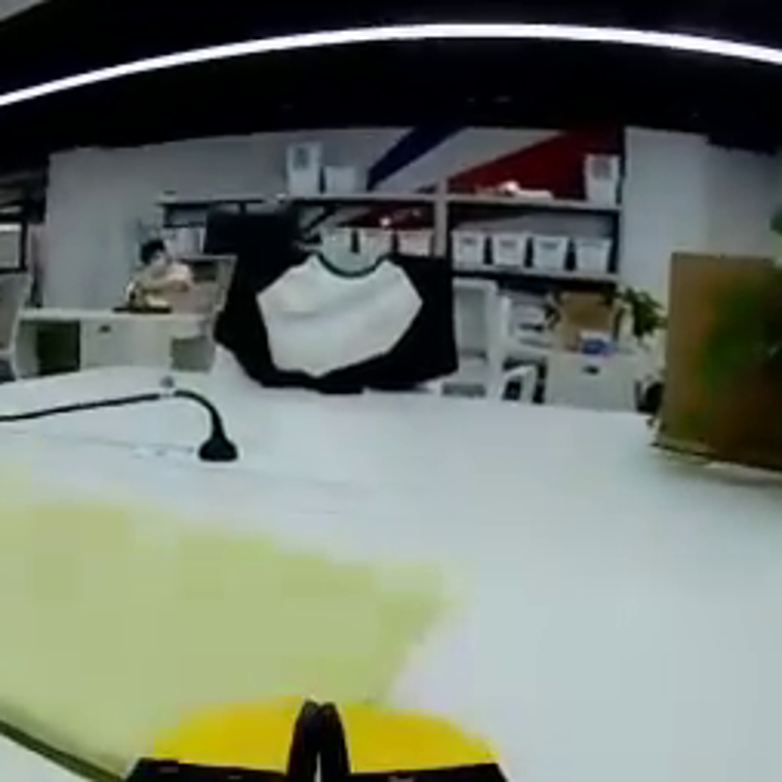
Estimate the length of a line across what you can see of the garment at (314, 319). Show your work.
Actual size ≈ 45.1 cm
Edges: (224, 314), (454, 329)
Size in pixels = √((454 - 224)² + (329 - 314)²) = 230 px
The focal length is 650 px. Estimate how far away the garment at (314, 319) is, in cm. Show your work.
Depth = focal length × actual size / size in pixels = 650 × 45.1 / 230 = 127.5 cm
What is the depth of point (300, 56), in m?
4.643
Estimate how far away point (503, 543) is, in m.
0.416
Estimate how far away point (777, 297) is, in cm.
53.0
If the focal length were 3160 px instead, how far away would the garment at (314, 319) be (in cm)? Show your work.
Depth = focal length × actual size / size in pixels = 3160 × 45.1 / 230 = 619.6 cm
